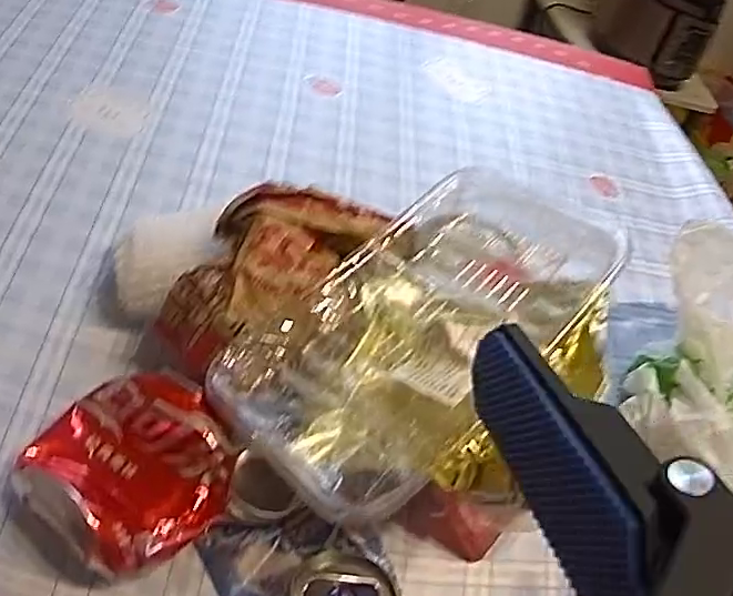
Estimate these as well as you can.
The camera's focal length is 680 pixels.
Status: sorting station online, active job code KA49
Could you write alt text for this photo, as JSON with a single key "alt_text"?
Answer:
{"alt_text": "A dark gripper jaw beside a pile of discarded packaging, including a clear plastic tray and a crushed red can, on a checked tablecloth."}
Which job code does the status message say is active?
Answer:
The active job code is KA49.
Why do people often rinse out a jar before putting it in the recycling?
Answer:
Rinsing removes leftover food that could smell, attract pests or dirty other recyclables.
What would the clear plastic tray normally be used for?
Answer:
Holding or packaging food
Need depth of the point at column 621, row 493 from the camera. No need to be exact.
Answer:
8 cm
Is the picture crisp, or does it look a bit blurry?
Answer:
It looks a bit blurry, with some smearing and bright reflections on the shiny items.
